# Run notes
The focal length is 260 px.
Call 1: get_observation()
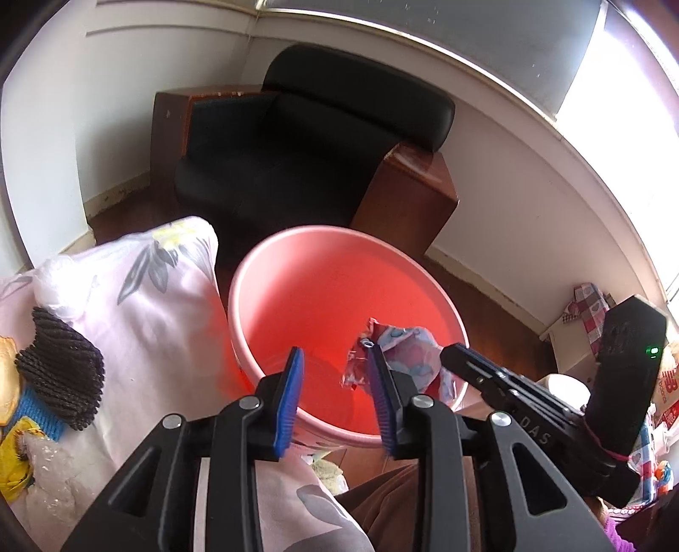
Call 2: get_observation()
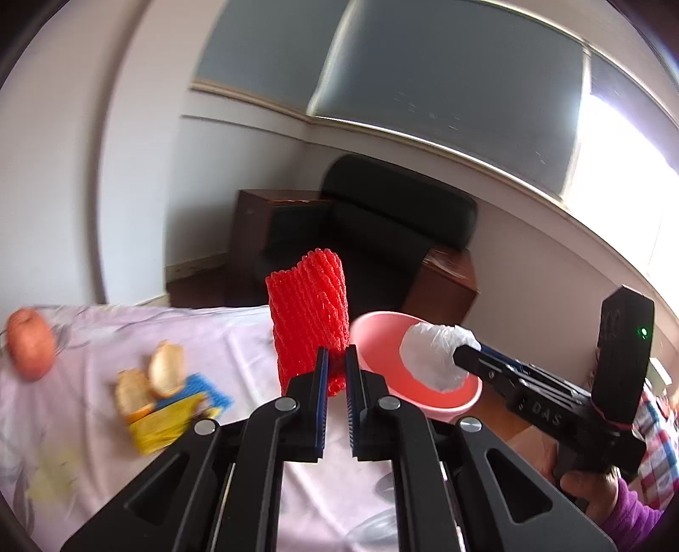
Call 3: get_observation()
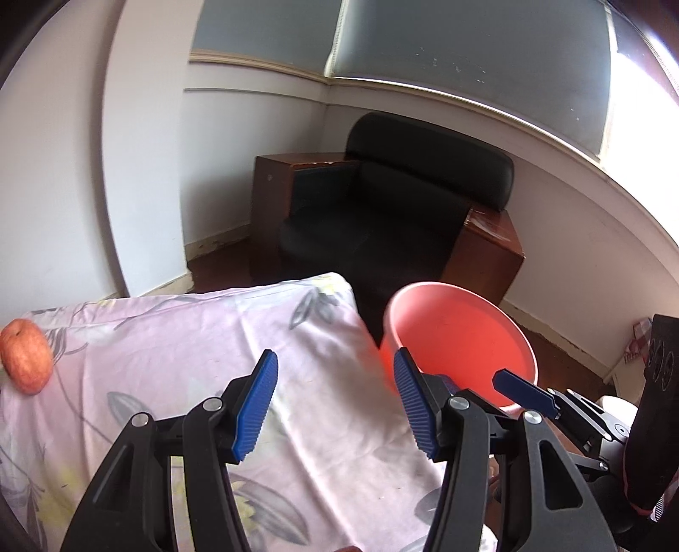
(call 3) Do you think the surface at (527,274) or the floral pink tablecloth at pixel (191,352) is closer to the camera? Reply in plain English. The floral pink tablecloth at pixel (191,352) is nearer the lens.
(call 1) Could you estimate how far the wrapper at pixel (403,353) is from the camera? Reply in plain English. Estimated at 6.9 inches.
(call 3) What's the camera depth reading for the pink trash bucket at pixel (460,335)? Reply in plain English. 15.6 inches or so.
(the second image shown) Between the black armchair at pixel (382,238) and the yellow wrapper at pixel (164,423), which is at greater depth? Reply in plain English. It would be the black armchair.
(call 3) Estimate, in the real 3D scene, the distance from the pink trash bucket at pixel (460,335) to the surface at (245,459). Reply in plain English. ~14.3 inches
